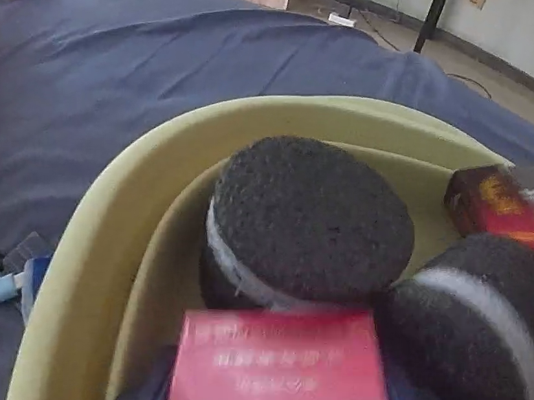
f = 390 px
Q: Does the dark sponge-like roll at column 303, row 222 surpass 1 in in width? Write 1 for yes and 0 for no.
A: 1
